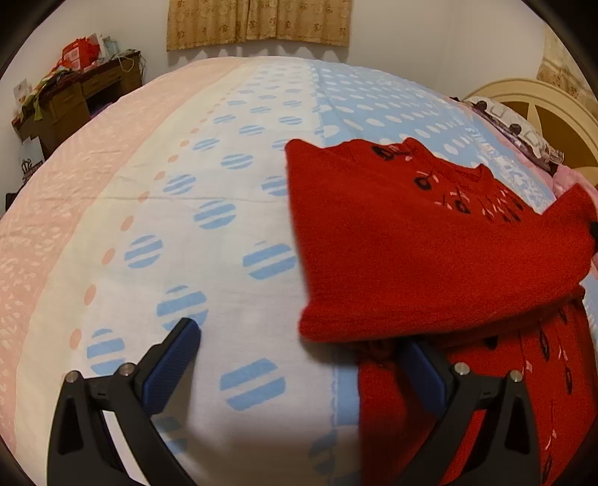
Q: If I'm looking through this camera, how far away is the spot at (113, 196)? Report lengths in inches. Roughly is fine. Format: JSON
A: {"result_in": 6}
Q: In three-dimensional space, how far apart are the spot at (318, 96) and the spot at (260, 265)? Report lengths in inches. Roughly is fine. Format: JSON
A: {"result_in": 14}
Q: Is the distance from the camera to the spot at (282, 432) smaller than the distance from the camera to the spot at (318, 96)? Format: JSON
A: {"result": true}
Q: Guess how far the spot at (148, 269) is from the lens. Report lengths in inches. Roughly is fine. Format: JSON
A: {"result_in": 5}
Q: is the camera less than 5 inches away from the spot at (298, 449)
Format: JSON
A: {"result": true}
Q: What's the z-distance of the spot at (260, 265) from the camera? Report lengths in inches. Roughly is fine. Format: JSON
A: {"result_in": 5}
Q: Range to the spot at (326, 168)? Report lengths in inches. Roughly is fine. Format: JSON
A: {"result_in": 6}
